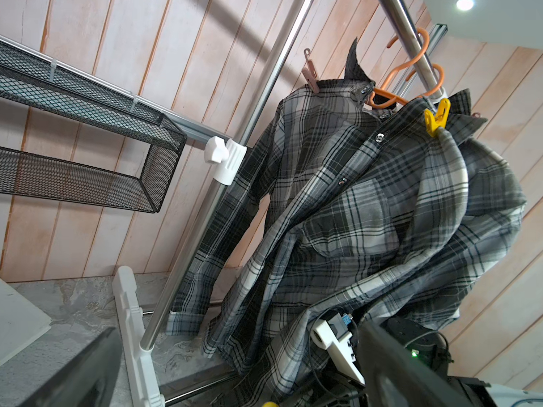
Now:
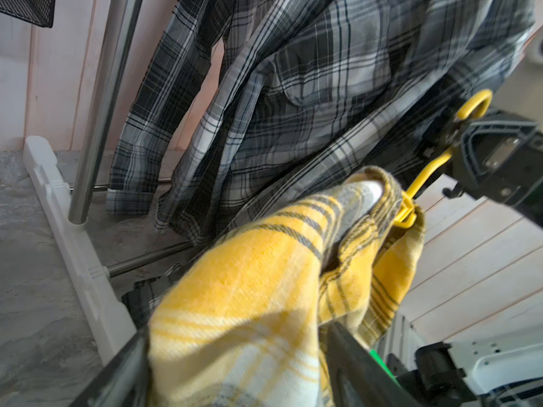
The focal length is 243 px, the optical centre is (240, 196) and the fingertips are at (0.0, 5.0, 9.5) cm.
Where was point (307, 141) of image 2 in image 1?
[335, 287]
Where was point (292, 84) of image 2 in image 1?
[319, 242]
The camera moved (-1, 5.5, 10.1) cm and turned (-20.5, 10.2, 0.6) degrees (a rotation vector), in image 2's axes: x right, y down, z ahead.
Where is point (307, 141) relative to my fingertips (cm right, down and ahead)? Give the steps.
Match in image 1: (335, 287)
Lens distortion: small, but non-square pixels can throw off triangulation
Depth by eye ≈ 31.8 cm
Right of the camera ≈ 8.8 cm
Down from the camera ≈ -6.7 cm
From the fingertips = (right, down, depth) - fingertips = (8.8, -6.7, 31.8) - (0.0, 5.0, 9.5) = (8.8, -11.7, 22.3) cm
Would closing now pinch that exact spot? no
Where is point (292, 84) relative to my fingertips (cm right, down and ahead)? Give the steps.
Match in image 1: (319, 242)
Lens distortion: small, but non-square pixels can throw off triangulation
Depth by eye ≈ 28.9 cm
Right of the camera ≈ 6.2 cm
Down from the camera ≈ -12.4 cm
From the fingertips = (right, down, depth) - fingertips = (6.2, -12.4, 28.9) - (0.0, 5.0, 9.5) = (6.2, -17.4, 19.4) cm
Would closing now pinch that exact spot? no
